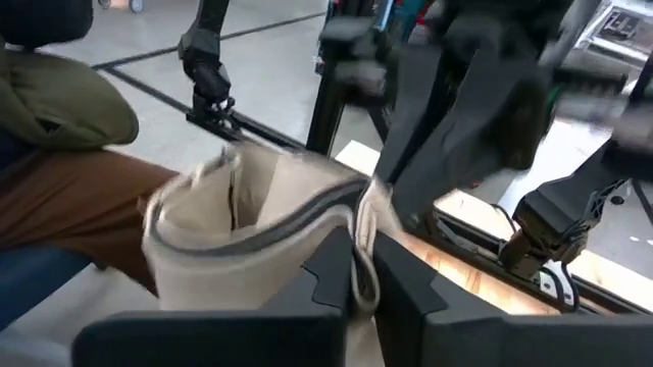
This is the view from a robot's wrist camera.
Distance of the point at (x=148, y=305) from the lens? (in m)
Approx. 1.073m.
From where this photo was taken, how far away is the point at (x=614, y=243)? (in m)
Approx. 1.993m.
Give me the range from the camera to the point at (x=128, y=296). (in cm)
Approx. 107.9cm.
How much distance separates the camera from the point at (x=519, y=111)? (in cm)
Approx. 14.1cm.
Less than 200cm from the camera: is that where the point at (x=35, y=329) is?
Yep.
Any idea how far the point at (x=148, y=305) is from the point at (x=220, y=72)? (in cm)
Approx. 86.3cm.
